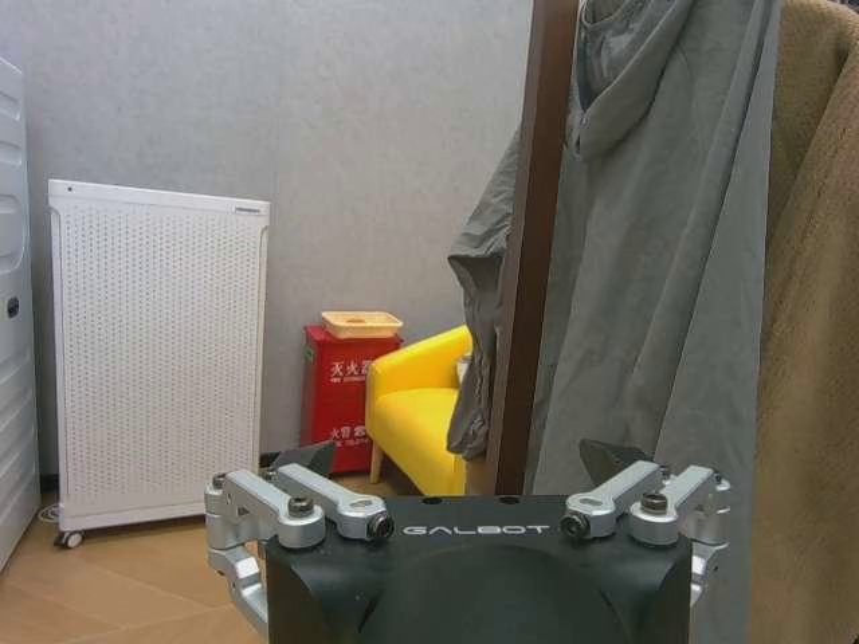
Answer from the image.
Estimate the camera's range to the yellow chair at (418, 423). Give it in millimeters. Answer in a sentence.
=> In this image, the depth of the yellow chair at (418, 423) is roughly 1774 mm.
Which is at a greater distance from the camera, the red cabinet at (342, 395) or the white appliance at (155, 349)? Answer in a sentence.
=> Of the red cabinet at (342, 395) and the white appliance at (155, 349), the camera is farther from the red cabinet.
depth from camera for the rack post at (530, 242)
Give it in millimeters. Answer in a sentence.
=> From the viewpoint of this photo, the rack post at (530, 242) is 709 mm away.
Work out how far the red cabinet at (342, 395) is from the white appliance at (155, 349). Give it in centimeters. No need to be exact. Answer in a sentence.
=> The distance separating the red cabinet at (342, 395) and the white appliance at (155, 349) is roughly 72 cm.
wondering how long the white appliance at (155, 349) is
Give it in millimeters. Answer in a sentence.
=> The longest visible dimension of the white appliance at (155, 349) is 1034 mm.
